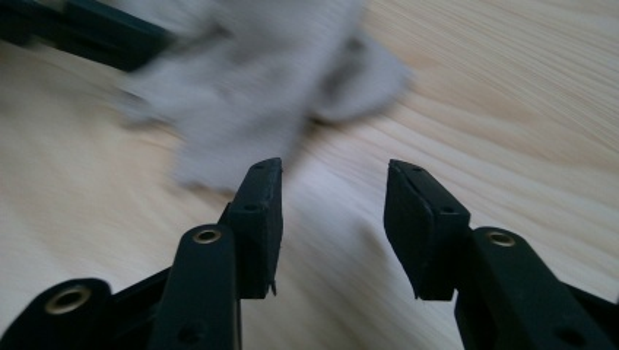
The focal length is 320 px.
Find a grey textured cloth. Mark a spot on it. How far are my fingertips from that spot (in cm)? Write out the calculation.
Where the fingertips would meet: pixel (333, 199), depth ~ 11.2 cm
Grey textured cloth: pixel (276, 63), depth ~ 14.0 cm
Forward = object depth - fingertip depth = 14.0 - 11.2 = 2.8 cm
Right of the fingertips ~ -2.3 cm
Down from the fingertips ~ -5.8 cm
Distance = sqrt(forward**2 + right**2 + down**2) = sqrt(2.8**2 + (-2.3)**2 + (-5.8)**2) = 6.8 cm
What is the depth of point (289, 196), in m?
0.12
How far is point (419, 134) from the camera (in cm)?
13.9
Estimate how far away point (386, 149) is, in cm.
13.6
